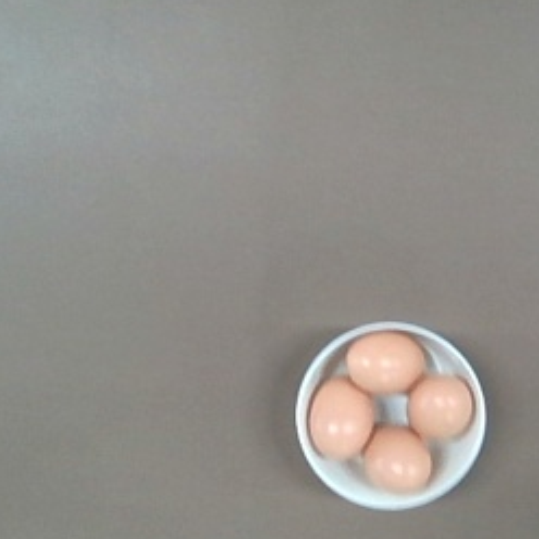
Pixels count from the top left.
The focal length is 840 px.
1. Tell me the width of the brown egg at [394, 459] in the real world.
1.7 inches
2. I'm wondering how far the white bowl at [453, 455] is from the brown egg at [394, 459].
1.6 inches
